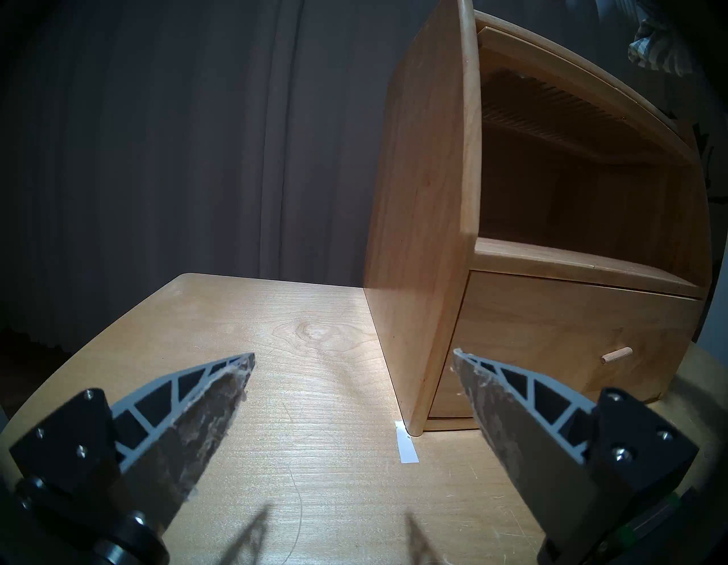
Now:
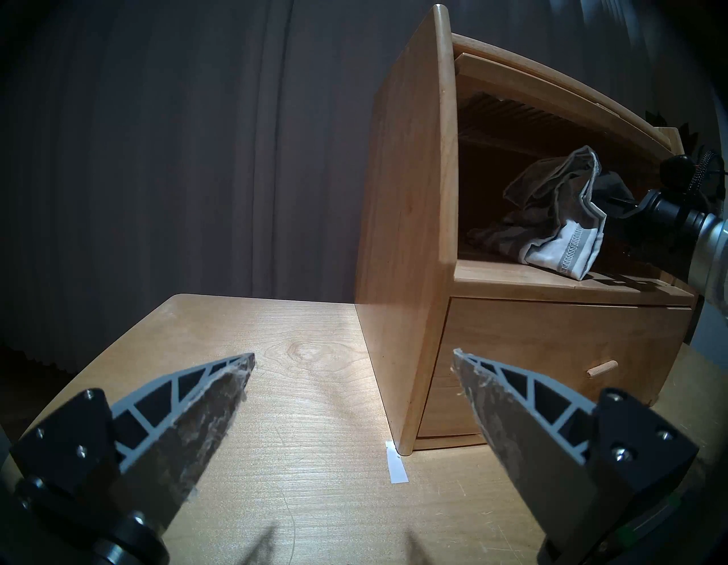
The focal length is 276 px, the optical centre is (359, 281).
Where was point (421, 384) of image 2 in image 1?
[436, 362]
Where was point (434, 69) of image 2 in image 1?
[457, 41]
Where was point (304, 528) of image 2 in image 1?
[312, 507]
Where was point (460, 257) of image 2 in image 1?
[480, 230]
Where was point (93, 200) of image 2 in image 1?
[101, 181]
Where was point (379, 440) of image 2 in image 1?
[388, 420]
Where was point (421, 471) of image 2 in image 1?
[432, 452]
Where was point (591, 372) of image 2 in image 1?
[606, 357]
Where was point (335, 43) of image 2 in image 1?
[348, 26]
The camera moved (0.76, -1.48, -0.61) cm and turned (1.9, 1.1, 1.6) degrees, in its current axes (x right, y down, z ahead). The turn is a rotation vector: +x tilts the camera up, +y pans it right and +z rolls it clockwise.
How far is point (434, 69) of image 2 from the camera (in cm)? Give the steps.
Same point in image 1: (457, 41)
Lens distortion: too large to triangulate
Depth by eye ≈ 19.9 cm
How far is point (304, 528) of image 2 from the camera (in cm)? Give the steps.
Same point in image 1: (312, 507)
Lens distortion: too large to triangulate
Depth by eye ≈ 17.0 cm
